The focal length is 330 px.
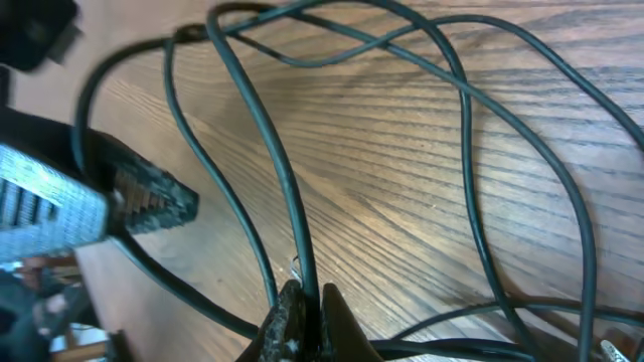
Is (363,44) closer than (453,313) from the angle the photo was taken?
No

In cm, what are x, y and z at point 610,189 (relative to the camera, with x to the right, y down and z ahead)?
(11.8, 0.4, 13.1)

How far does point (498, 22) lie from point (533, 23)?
1.6cm

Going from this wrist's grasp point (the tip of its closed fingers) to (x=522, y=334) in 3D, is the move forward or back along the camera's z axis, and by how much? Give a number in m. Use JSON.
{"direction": "forward", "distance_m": 0.051}

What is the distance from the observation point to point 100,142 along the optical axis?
17.6cm

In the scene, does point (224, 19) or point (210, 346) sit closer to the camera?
point (210, 346)

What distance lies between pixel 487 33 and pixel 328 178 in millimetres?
129

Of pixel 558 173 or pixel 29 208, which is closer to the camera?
pixel 29 208

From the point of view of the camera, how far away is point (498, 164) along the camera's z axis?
16.0 cm

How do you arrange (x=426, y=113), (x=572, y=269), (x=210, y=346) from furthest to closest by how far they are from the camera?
(x=210, y=346)
(x=426, y=113)
(x=572, y=269)

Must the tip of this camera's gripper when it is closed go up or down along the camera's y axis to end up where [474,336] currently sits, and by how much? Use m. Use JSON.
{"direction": "down", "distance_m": 0.044}

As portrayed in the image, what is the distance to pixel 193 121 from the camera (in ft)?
1.271

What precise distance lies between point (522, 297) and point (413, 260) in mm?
56

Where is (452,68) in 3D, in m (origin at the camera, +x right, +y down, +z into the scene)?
(0.071, -0.059, 0.173)

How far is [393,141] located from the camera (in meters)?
0.201

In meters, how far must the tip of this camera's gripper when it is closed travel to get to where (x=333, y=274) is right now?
0.136

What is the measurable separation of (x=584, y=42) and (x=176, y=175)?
0.403 metres

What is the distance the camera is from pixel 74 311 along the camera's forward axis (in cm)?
141.0

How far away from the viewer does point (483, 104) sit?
166 mm

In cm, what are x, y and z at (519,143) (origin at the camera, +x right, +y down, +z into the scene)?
(9.6, -1.7, 15.5)

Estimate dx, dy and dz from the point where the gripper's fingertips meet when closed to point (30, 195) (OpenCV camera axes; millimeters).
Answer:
(-90, -30, 7)

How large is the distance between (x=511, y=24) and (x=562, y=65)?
3.3 cm

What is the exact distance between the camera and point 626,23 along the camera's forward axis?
0.132 metres

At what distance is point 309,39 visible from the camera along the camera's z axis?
0.260 metres

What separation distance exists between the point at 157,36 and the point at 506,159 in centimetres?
51.8

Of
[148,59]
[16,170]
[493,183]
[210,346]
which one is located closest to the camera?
[16,170]

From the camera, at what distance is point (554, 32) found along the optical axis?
0.485 feet
